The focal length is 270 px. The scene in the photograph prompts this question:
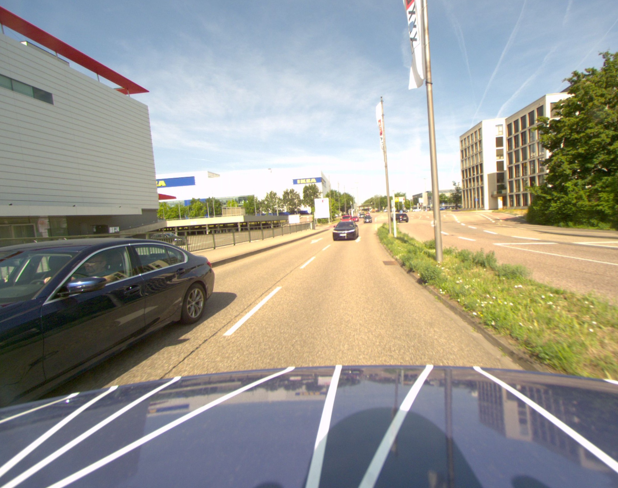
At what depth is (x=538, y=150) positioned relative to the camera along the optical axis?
50923 millimetres

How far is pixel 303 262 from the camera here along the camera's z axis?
12.2 metres

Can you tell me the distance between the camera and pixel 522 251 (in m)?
10.5

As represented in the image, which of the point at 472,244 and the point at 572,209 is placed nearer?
the point at 472,244

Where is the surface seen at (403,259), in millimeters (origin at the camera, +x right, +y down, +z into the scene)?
(3198, 516, 8615)

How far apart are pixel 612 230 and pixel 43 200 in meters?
61.9

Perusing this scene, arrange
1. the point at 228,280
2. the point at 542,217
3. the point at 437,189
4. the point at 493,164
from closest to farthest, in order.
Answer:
the point at 437,189
the point at 228,280
the point at 542,217
the point at 493,164

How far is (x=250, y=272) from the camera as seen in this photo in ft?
33.9

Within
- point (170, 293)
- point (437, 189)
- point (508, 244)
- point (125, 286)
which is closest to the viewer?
point (125, 286)

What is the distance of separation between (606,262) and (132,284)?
1186 cm

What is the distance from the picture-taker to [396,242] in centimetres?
1572

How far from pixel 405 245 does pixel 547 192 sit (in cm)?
2093

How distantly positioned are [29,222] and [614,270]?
55.2 m

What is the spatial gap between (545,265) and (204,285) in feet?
30.1

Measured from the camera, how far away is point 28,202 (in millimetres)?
38818

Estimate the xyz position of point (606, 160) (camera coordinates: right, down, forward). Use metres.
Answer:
(22.33, -6.24, 17.37)

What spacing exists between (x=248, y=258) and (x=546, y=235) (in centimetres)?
2056

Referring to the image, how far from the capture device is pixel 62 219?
43.1m

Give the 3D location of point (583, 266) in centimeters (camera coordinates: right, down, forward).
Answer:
(790, 66, 687)

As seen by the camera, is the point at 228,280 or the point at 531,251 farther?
the point at 531,251

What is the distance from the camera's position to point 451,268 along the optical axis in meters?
7.20

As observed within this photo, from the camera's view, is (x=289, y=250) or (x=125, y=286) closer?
(x=125, y=286)

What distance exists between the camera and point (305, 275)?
9.20 metres
